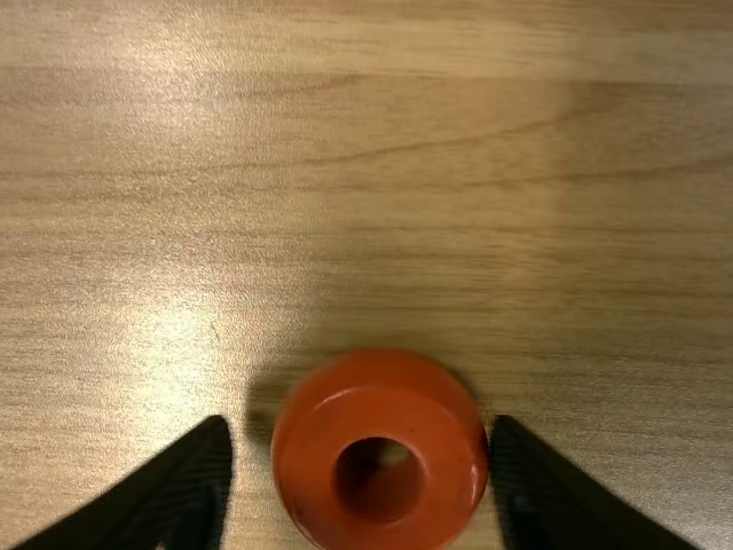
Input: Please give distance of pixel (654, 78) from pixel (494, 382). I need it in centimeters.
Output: 7.2
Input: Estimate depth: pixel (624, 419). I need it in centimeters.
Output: 9.9
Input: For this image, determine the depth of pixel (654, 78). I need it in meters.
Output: 0.090
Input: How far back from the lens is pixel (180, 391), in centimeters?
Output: 10.3
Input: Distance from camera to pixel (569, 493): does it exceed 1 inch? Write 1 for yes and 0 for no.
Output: 1
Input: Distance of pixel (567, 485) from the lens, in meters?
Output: 0.062
